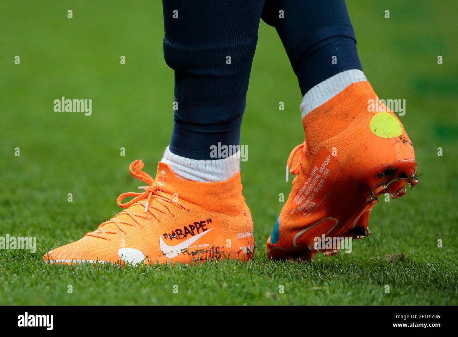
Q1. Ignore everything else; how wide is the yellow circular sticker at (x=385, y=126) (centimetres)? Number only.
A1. 4.1

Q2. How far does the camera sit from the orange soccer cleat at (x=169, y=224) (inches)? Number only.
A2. 43.6

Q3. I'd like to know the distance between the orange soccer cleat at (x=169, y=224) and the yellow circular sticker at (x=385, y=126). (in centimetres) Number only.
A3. 31.7

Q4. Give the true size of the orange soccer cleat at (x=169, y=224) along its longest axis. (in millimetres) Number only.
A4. 289

